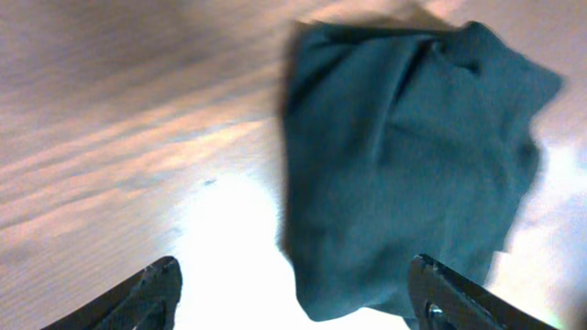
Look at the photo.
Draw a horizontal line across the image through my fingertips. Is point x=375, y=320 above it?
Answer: No.
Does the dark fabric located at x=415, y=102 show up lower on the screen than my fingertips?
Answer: No.
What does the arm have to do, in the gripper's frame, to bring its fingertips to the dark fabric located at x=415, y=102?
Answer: 0.075 meters right / 0.026 meters up / 0.113 meters forward.
